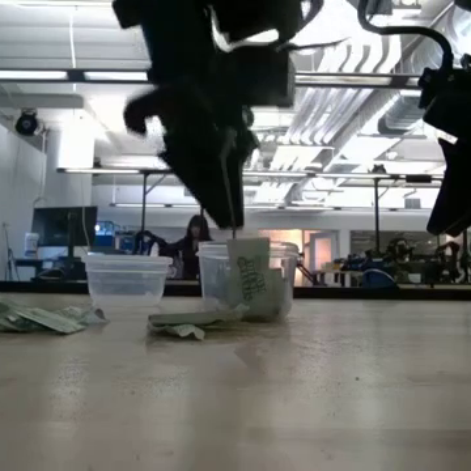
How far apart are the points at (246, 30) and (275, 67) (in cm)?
6.6
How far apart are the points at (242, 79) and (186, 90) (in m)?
0.076
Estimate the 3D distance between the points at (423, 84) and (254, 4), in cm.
15.3
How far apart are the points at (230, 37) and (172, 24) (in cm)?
6.7
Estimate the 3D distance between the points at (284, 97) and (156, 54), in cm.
11.1
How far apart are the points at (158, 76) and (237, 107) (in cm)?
7.2
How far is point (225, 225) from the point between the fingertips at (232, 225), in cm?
2.1
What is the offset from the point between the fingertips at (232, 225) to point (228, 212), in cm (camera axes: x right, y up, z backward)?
-0.4, 1.0, 2.3
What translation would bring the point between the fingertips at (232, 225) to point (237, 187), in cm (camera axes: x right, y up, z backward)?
0.5, 3.4, -1.7
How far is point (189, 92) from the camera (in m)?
0.269
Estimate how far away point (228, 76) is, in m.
0.329
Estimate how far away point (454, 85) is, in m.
0.336
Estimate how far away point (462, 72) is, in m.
0.337
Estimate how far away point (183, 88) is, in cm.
27.0
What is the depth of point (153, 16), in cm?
34.6
